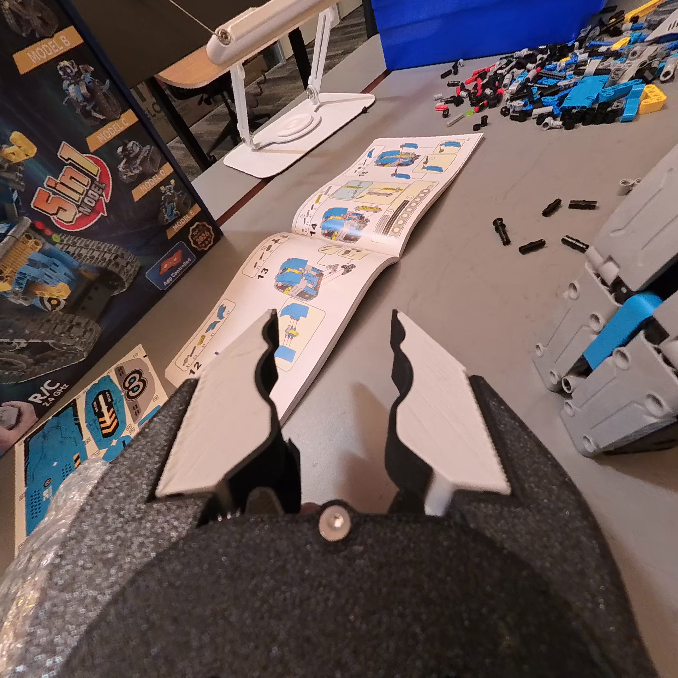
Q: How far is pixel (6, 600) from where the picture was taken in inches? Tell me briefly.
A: Roughly 5.1 inches from the viewpoint.
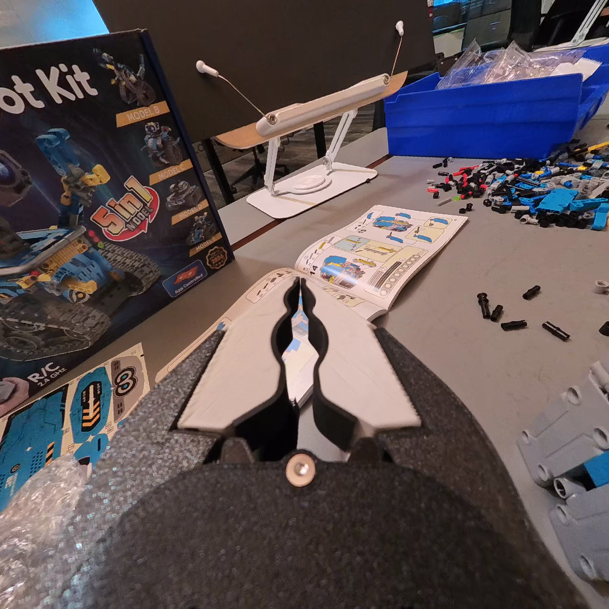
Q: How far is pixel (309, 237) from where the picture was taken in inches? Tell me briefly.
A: Roughly 14.3 inches from the viewpoint.
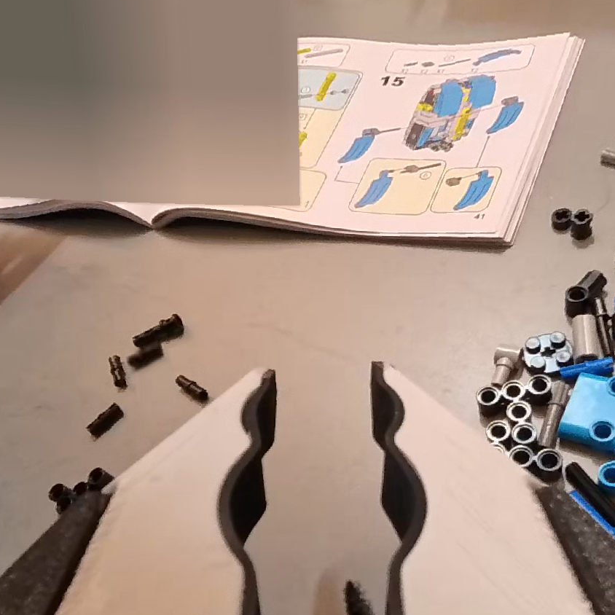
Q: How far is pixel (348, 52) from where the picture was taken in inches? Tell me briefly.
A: Roughly 13.5 inches from the viewpoint.
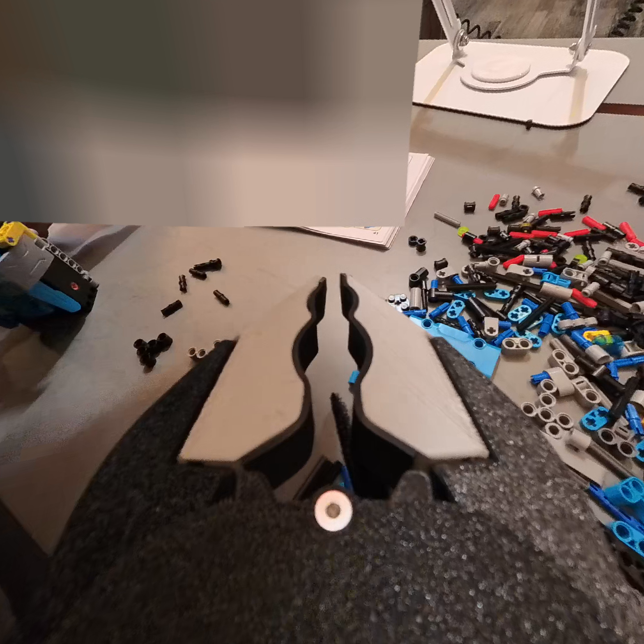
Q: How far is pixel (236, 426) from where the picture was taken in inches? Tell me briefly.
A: Roughly 2.8 inches from the viewpoint.
